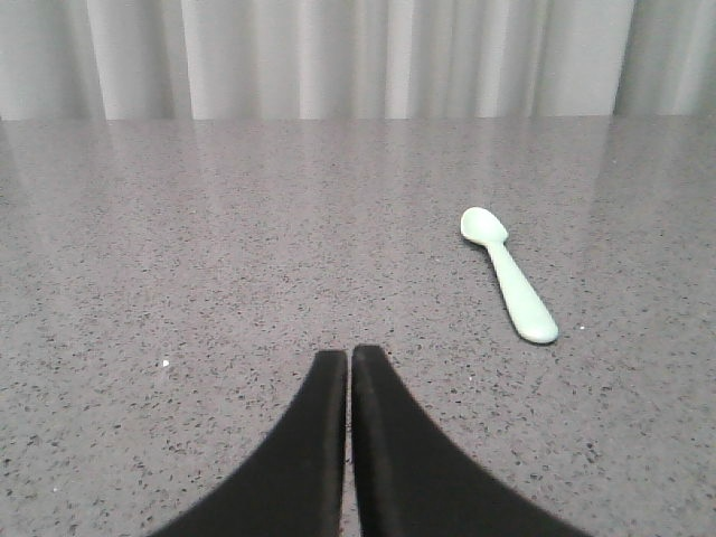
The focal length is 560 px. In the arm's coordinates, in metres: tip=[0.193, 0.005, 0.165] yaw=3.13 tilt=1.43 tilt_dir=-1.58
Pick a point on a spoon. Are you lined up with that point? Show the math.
Spoon: pixel (481, 226)
Spot straight below the gripper: below the picture
Gap right in the picture ~ 0.106 m
Gap up in the picture ~ 0.271 m
Picture right, in the arm's axes = (cos(yaw), sin(yaw)) = (cos(3.13), sin(3.13)) = (-1.000, 0.012)
Picture up, in the arm's axes = (-sin(yaw), cos(yaw)) = (-0.012, -1.000)
Move = gap right * picture right + gap up * picture up = 0.106 * (-1.000, 0.012) + 0.271 * (-0.012, -1.000) = (-0.109, -0.270) m
Target = tip + move = (0.193, 0.005) + (-0.109, -0.270) = (0.084, -0.265) m
Length of the move = sqrt((-0.109)**2 + (-0.270)**2) = 0.291 m
Lined up (within 0.02 m)? 0.291 >= 0.02, so no
